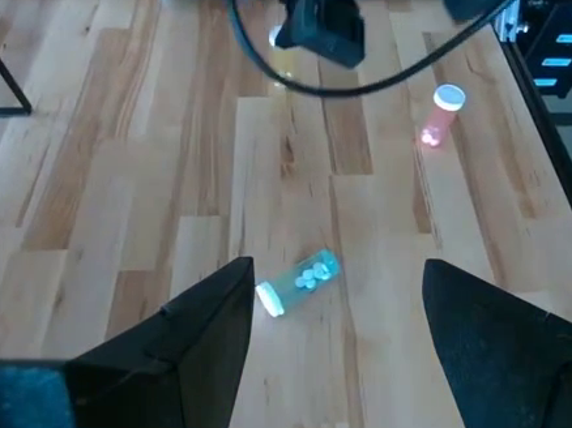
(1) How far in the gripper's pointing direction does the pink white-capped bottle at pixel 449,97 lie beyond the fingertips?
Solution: That'd be 29.2 cm.
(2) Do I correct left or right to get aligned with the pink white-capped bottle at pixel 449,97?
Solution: Right!
